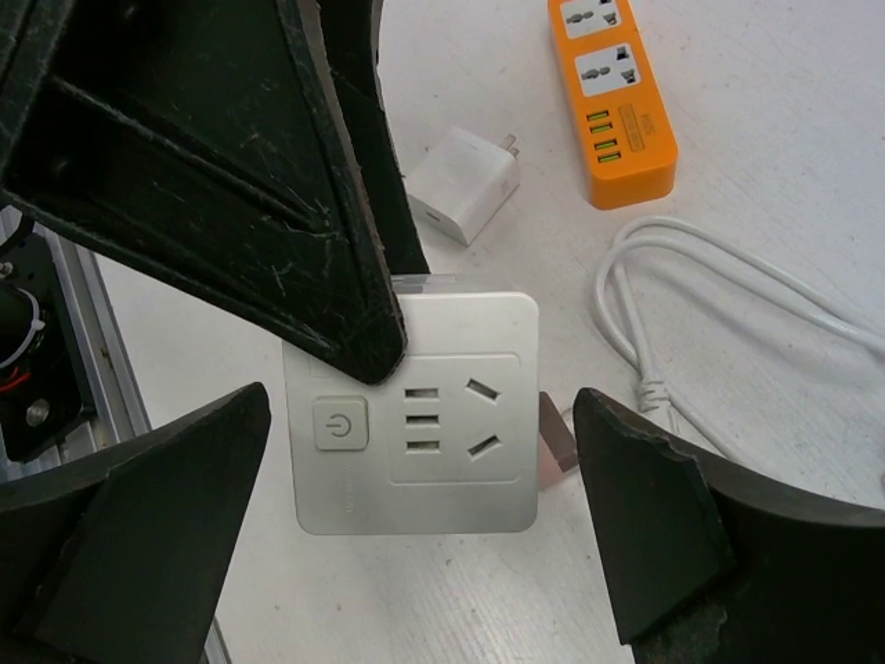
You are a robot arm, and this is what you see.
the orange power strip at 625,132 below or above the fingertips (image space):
above
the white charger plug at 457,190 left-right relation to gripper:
right
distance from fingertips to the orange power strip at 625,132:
238 mm
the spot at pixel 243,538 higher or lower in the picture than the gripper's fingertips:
lower
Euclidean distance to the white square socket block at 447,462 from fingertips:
27 mm
